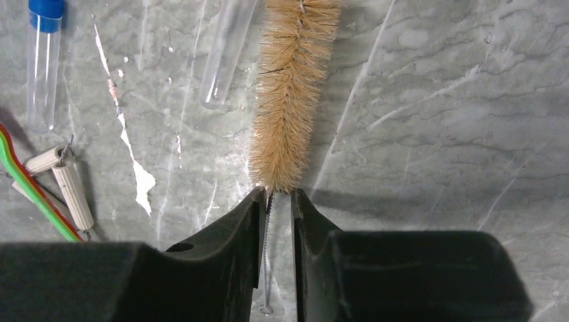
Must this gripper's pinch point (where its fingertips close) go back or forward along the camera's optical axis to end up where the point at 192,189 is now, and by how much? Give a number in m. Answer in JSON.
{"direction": "forward", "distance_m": 0.024}

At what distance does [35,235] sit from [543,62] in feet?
1.155

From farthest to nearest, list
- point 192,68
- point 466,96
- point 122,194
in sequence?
point 122,194
point 192,68
point 466,96

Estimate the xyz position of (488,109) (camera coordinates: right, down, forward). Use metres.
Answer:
(0.078, -0.020, 0.113)

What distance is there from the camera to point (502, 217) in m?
0.128

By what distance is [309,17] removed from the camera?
11.6cm

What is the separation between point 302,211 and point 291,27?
0.074 m

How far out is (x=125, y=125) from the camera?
168 mm

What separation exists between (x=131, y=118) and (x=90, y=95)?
28 mm

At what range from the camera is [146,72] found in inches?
5.88

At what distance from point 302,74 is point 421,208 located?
0.083 meters

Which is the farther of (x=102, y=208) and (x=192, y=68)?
(x=102, y=208)

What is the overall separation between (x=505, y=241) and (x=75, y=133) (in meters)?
0.246

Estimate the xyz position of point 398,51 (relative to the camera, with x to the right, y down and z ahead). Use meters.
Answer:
(0.043, -0.043, 0.114)

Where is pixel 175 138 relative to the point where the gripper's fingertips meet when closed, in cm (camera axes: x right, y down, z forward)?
(-5.8, -3.0, 1.2)

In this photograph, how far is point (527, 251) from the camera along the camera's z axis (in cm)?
13.1

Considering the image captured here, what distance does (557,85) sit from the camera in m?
0.104

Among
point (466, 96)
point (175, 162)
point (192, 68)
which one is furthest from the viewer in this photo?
point (175, 162)

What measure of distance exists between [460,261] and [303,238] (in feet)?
0.181

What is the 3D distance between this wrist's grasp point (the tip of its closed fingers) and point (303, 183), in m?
0.014

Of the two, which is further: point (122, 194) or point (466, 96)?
point (122, 194)

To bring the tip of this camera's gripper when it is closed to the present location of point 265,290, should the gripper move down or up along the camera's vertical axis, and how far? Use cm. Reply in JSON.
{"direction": "down", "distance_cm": 6.6}

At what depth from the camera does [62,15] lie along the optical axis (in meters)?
0.149

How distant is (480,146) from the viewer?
119 millimetres

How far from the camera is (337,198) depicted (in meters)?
0.148

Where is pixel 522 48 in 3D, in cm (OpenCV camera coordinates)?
(8.3, -4.0, 10.2)
